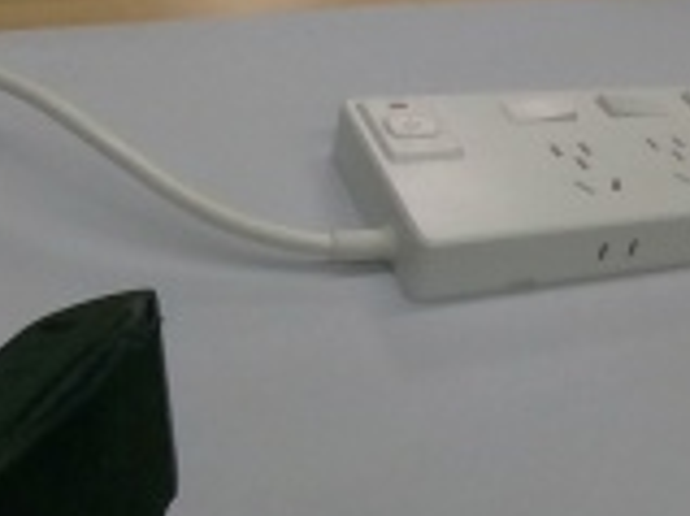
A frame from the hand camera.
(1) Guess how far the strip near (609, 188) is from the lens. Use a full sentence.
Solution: In camera coordinates, the strip near (609, 188) has a depth of 328 millimeters.
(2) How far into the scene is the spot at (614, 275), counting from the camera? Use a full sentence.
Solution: The depth of the spot at (614, 275) is 330 millimeters.
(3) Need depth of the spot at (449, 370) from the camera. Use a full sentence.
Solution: Along the camera's viewing axis, the spot at (449, 370) is 285 millimeters out.
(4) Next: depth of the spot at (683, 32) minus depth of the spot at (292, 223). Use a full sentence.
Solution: Depth-wise, the spot at (683, 32) exceeds the spot at (292, 223) by 174 millimeters.
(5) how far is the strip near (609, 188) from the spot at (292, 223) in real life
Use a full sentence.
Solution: A string stretched from the spot at (292, 223) to the strip near (609, 188) would measure 112 millimeters.
